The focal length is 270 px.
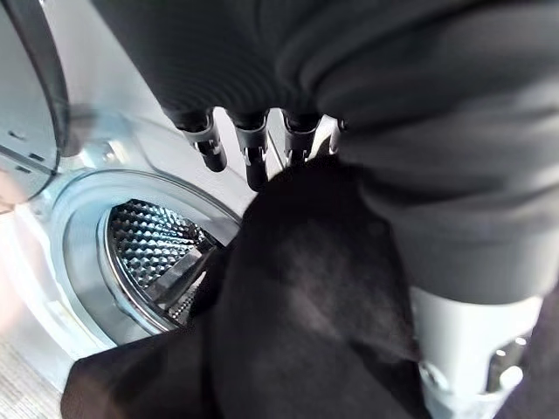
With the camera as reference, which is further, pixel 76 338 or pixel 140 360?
pixel 76 338

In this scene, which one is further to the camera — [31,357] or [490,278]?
[31,357]

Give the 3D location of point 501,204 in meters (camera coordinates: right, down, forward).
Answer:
(0.048, -0.004, 0.060)

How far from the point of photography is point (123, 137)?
27.1 cm

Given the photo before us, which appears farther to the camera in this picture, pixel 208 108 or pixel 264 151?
pixel 264 151

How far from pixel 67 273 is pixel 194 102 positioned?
47.5cm

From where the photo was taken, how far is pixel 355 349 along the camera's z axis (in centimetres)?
9.6

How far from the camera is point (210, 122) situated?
0.405ft

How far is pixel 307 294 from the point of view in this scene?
4.03 inches

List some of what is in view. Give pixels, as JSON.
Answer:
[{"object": "black garment", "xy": [306, 287]}, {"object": "drum", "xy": [148, 254]}]

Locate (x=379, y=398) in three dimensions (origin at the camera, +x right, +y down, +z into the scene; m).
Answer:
(0.031, 0.058, 0.091)

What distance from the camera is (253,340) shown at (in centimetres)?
9.8

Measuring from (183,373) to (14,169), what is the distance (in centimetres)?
35.8

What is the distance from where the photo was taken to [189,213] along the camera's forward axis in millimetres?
310

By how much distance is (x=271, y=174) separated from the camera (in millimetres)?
271

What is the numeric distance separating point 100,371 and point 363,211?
13.8cm

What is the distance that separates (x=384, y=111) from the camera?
0.06m

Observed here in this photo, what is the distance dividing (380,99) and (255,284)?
0.243 feet
